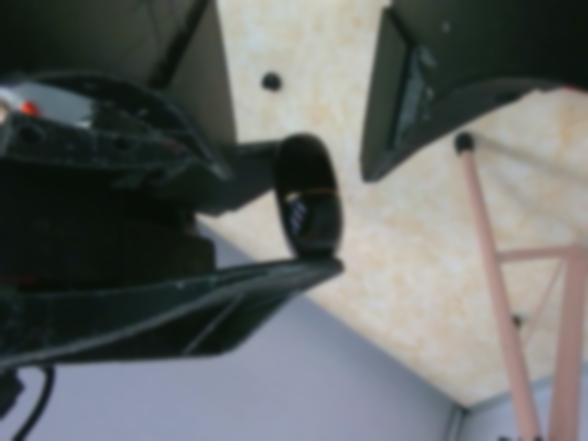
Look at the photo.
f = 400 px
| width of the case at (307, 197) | 2.2 centimeters. |
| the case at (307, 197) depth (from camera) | 13.7 centimeters. |
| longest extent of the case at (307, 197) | 4.5 centimeters. |
